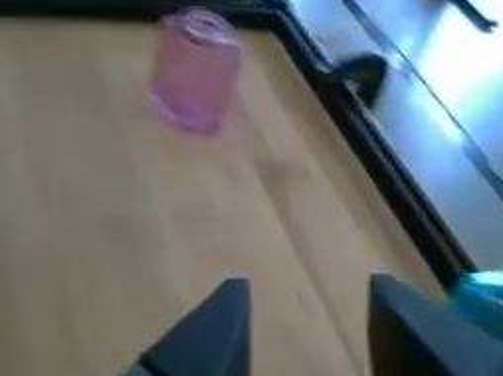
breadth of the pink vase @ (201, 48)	6.5 cm
